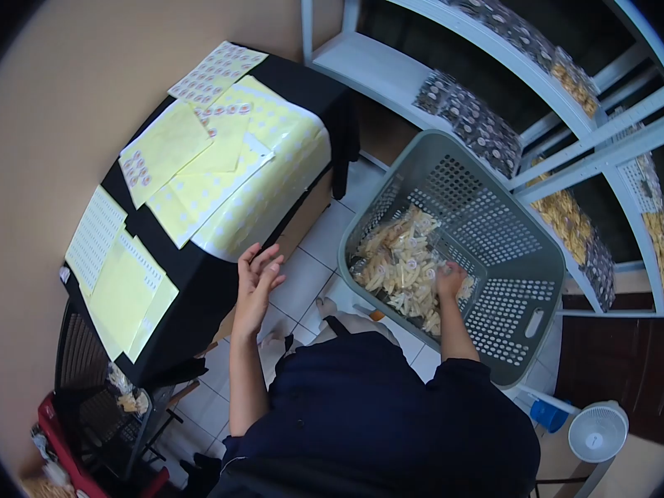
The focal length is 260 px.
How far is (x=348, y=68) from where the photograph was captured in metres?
0.759

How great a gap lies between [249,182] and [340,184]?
0.589 m

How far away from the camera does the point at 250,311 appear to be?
310 mm

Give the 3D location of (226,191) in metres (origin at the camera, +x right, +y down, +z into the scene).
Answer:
(-0.187, -0.103, 0.418)

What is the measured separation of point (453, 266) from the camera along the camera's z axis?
576 millimetres

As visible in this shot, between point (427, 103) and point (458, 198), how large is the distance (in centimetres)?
37.4

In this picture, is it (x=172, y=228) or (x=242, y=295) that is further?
(x=172, y=228)

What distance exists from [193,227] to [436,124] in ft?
2.614

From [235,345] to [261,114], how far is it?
42.1 cm

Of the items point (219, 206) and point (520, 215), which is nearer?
point (219, 206)

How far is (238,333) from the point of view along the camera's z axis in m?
0.305

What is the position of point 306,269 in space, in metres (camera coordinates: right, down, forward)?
(-0.124, 0.097, 1.227)

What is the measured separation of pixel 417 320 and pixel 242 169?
2.138 ft

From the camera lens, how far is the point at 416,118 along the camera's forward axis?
76.5cm

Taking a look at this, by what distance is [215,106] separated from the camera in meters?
0.452

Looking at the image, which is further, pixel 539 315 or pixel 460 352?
pixel 539 315

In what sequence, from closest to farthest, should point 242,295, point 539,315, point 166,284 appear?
point 242,295
point 166,284
point 539,315

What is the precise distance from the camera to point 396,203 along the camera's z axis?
815mm

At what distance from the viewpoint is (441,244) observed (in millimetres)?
820

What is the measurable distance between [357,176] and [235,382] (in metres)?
1.106

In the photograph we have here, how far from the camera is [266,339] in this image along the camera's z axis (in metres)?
1.081

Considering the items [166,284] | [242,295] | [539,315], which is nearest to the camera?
[242,295]

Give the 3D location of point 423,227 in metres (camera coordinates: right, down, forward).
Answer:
(0.293, -0.073, 0.787)
